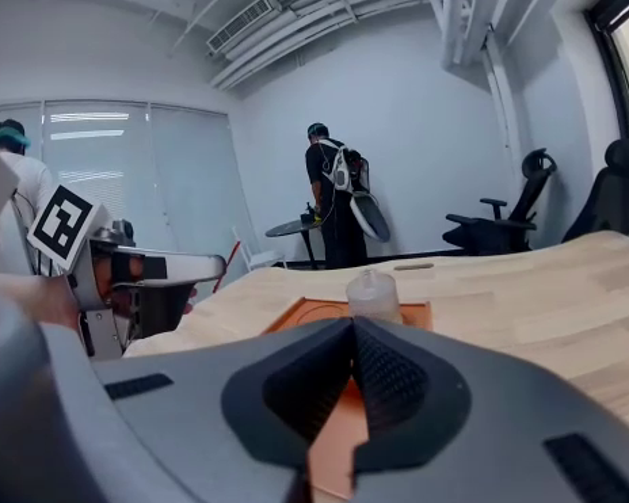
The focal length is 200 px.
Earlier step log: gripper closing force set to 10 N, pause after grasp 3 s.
Operator: distance camera the jar at (373, 293)
Robot: 0.24 m
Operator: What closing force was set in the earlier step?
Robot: The closing force was set to 10 N.
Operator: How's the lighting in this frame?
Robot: Bright, evenly lit indoors
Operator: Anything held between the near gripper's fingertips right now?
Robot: Nothing, it looks empty
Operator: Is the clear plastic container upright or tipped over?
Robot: Upright
